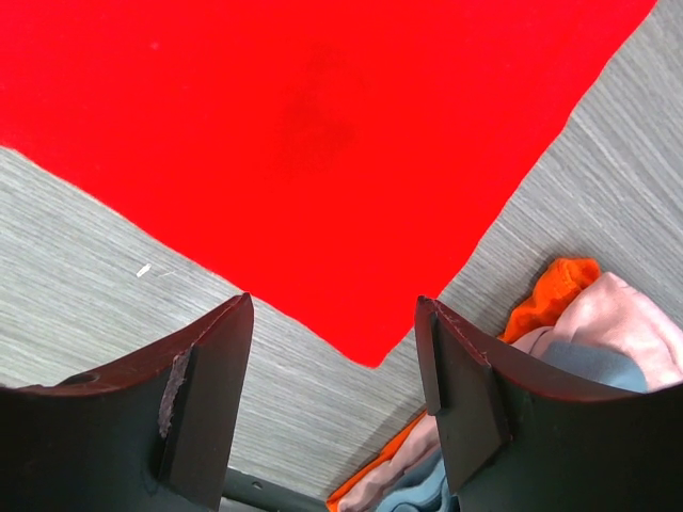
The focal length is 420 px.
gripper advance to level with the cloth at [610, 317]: 1.2 inches
